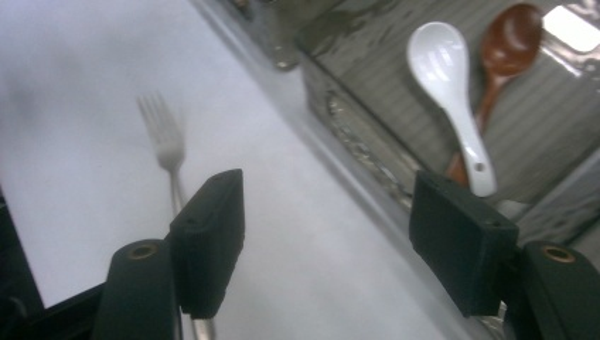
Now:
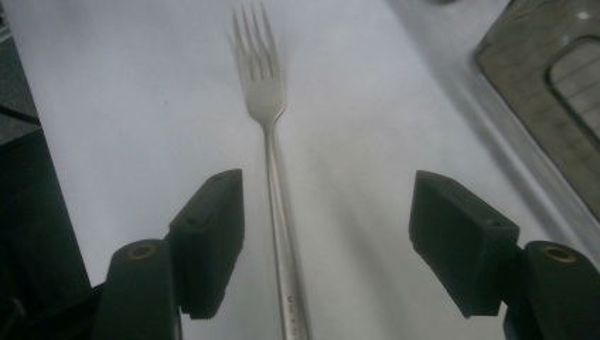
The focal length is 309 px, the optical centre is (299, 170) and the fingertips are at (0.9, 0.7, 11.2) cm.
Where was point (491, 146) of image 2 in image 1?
[326, 162]
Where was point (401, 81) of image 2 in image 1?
[262, 127]
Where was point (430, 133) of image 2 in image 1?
[284, 159]
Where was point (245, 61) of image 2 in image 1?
[152, 131]
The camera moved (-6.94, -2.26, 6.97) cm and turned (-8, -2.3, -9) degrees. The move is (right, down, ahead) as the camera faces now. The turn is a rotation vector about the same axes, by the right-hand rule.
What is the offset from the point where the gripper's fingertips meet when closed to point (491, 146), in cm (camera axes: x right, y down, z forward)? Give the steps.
In image 1: (326, 162)
Lens distortion: small
Without the rotation = (326, 162) rotated by (8, 2.3, 9) degrees = (343, 124)
Shift in x = 343 - 491 = -148 px
Pixels from centre = 343 - 299 = 44 px
Depth = (focal length × move right - pixels from centre × move ahead) / shift = (309 × (-6.94) - 44 × 6.97) / (-148) = (-2144.46 - 306.68) / (-148) = -2451.14 / (-148) = 16.6 cm
Right of the camera = (x - centre x) × depth / focal length = (491 - 299) × 16.6 / 309 = 10.3 cm
Down from the camera = (y - centre y) × depth / focal length = (146 - 170) × 16.6 / 309 = -1.3 cm
Offset = (right, down, depth) - fingertips = (10.3, -1.3, 16.6) - (0.9, 0.7, 11.2) = (9.4, -2.0, 5.4) cm
Would closing now pinch that exact spot? no
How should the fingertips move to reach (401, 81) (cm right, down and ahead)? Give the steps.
In image 1: (262, 127)
Lens distortion: small
Without the rotation = (262, 127) rotated by (8, 2.3, 9) degrees = (284, 78)
Shift in x = 284 - 401 = -117 px
Pixels from centre = 284 - 299 = -15 px
Depth = (focal length × move right - pixels from centre × move ahead) / shift = (309 × (-6.94) - (-15) × 6.97) / (-117) = (-2144.46 - (-104.55)) / (-117) = -2039.91 / (-117) = 17.4 cm
Right of the camera = (x - centre x) × depth / focal length = (401 - 299) × 17.4 / 309 = 5.7 cm
Down from the camera = (y - centre y) × depth / focal length = (81 - 170) × 17.4 / 309 = -5.0 cm
Offset = (right, down, depth) - fingertips = (5.7, -5.0, 17.4) - (0.9, 0.7, 11.2) = (4.8, -5.7, 6.2) cm
Would closing now pinch that exact spot? no
